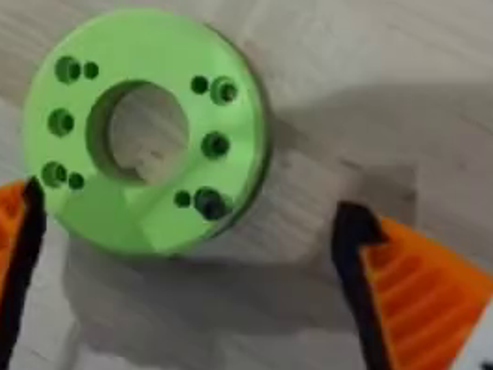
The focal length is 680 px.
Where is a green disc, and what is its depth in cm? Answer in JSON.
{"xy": [133, 47], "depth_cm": 23.7}
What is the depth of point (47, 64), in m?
0.246
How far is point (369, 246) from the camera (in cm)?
18.7
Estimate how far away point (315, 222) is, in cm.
24.5
